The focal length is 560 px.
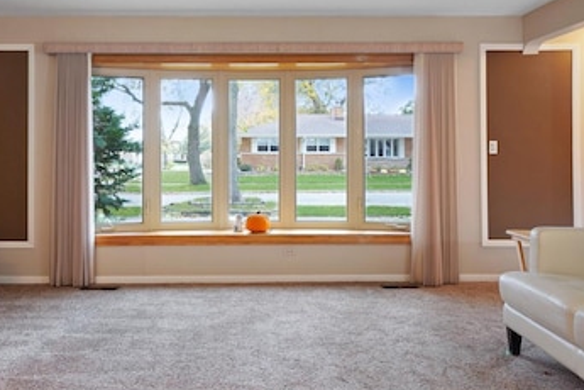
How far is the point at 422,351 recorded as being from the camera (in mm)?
3646

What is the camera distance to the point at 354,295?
495 centimetres

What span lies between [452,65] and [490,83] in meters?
0.43

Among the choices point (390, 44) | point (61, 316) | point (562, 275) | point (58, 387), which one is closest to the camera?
point (58, 387)

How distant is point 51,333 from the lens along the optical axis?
3.80 meters

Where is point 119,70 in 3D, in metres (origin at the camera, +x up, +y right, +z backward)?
(1.23, -1.71, -5.30)

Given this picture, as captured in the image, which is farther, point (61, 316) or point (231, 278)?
point (231, 278)

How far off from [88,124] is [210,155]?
1250 millimetres

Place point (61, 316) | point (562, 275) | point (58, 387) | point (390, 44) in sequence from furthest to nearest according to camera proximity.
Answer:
point (390, 44), point (61, 316), point (562, 275), point (58, 387)

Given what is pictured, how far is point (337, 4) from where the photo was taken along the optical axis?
480cm

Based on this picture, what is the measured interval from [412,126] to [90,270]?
11.0 feet

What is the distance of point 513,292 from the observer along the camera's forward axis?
348 centimetres

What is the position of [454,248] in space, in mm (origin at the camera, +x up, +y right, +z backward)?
(-473, 1492, -5394)

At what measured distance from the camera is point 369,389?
307 cm

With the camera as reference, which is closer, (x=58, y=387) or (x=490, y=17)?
(x=58, y=387)

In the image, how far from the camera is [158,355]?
11.4 feet

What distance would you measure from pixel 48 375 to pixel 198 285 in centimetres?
218

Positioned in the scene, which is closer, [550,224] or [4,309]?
[4,309]

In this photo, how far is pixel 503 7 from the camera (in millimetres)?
5069

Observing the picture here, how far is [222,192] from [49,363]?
2.68 m

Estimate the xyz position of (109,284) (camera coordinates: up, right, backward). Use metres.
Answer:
(-0.81, -1.70, -5.15)

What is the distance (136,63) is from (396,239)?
299cm

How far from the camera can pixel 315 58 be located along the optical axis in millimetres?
5223
